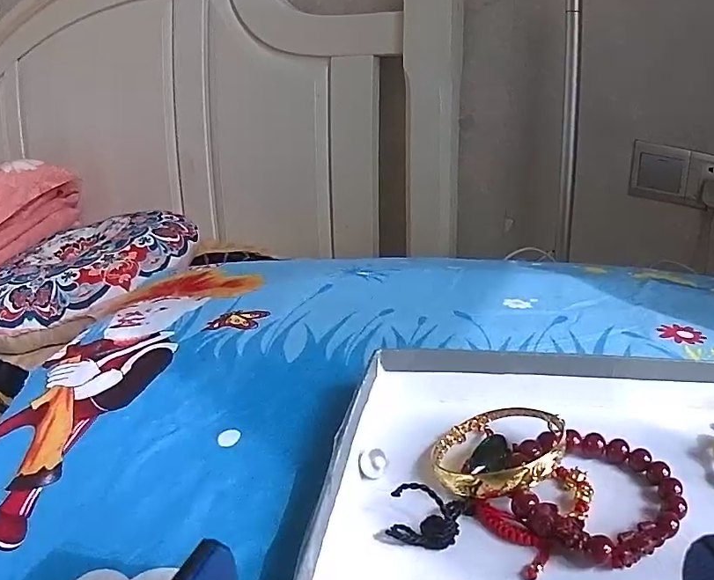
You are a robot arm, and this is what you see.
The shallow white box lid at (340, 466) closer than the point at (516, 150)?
Yes

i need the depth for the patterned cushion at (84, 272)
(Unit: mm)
632mm

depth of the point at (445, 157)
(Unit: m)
0.777m

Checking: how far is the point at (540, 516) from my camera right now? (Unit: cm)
18.2cm

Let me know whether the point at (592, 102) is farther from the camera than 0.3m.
Yes

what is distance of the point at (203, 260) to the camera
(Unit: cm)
87.3cm

